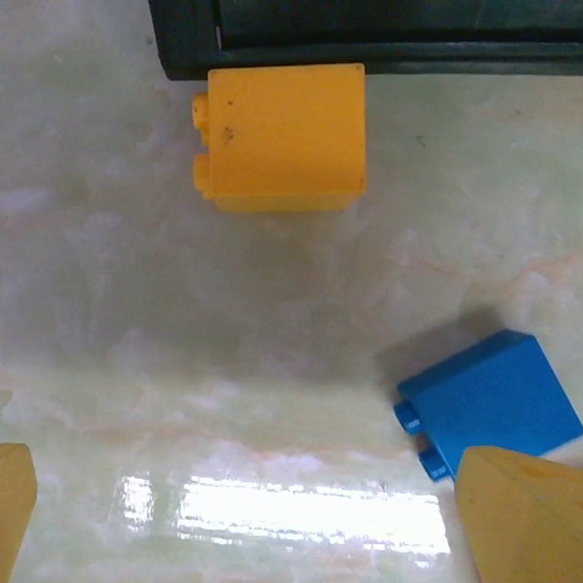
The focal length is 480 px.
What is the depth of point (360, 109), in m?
0.12
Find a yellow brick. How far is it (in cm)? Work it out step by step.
Location: (283, 128)
Edge pixels: (203, 140), (365, 136)
Span in the image = sqrt((365 - 203)^2 + (140 - 136)^2) = 162 px
Actual span: about 4.0 cm
Distance from the camera = focal length * actual span / span in the image = 480 * 4.0 / 162 = 11.9 cm
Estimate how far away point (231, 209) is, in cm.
14.2
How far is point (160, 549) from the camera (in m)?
0.15
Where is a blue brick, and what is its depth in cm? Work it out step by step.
Location: (497, 394)
Edge pixels: (429, 441), (555, 376)
Span in the image = sqrt((555 - 429)^2 + (441 - 376)^2) = 142 px
Actual span: about 3.9 cm
Distance from the camera = focal length * actual span / span in the image = 480 * 3.9 / 142 = 13.2 cm
